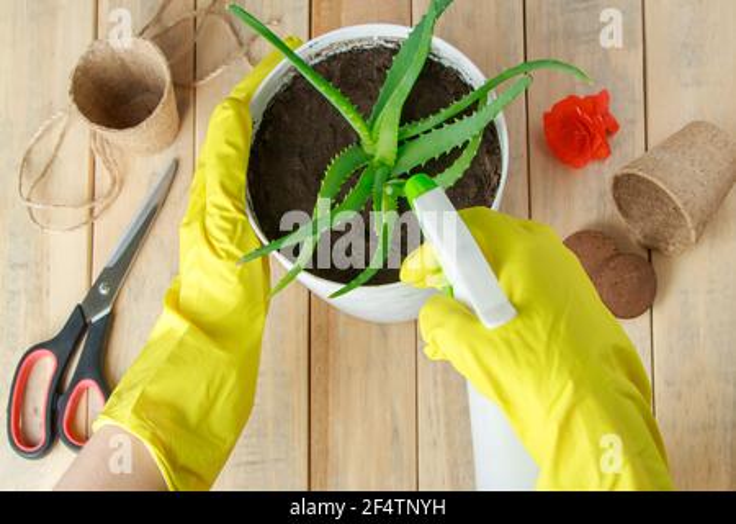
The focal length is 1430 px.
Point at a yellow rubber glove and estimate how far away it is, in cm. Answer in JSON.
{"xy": [203, 316], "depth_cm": 93.4}
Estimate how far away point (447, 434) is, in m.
0.991
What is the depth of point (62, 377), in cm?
98.6
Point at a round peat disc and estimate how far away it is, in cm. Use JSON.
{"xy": [627, 285], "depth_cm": 96.8}
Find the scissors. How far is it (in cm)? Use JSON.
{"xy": [71, 341], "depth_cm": 98.3}
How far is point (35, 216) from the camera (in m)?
1.028
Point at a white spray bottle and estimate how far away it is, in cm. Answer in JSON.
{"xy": [493, 313], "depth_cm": 77.6}
